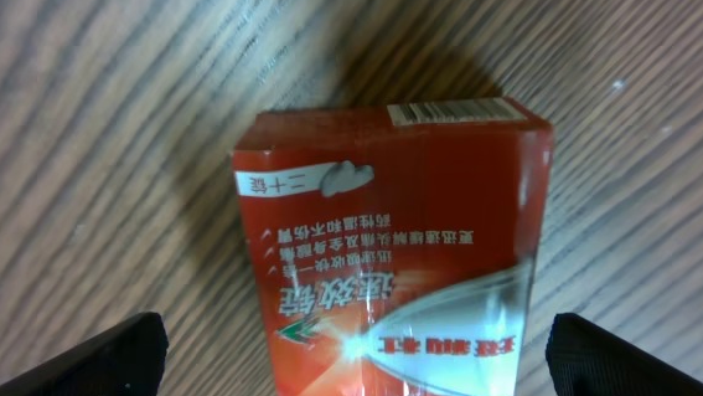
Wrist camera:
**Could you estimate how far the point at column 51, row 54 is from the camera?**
Approximately 0.105 m.

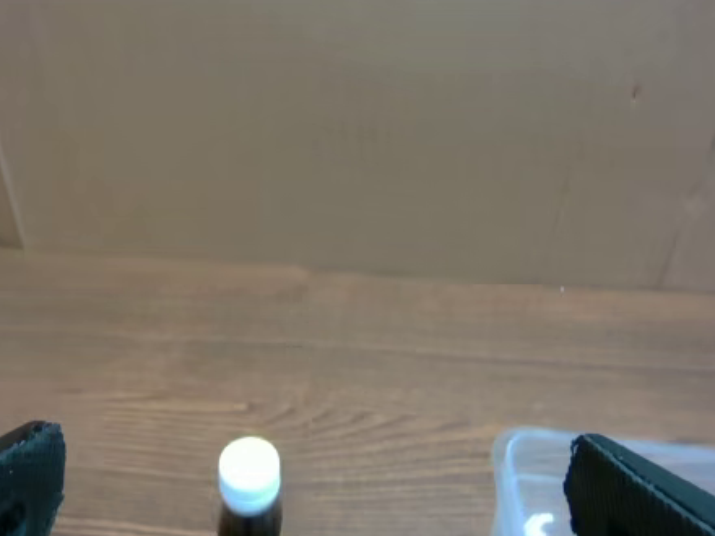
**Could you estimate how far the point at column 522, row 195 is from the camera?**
Approximately 0.623 m.

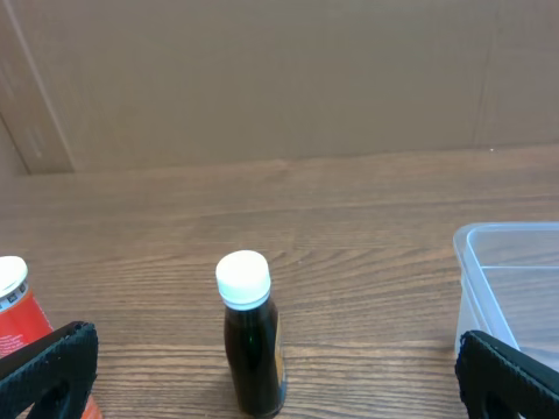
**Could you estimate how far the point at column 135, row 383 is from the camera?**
Approximately 0.278 m.

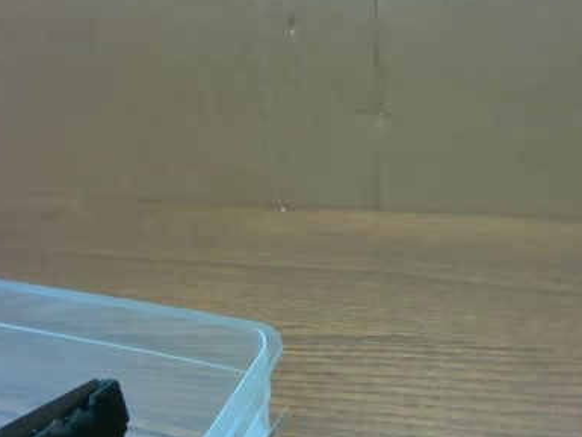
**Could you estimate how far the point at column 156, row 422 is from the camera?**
Approximately 0.341 m.

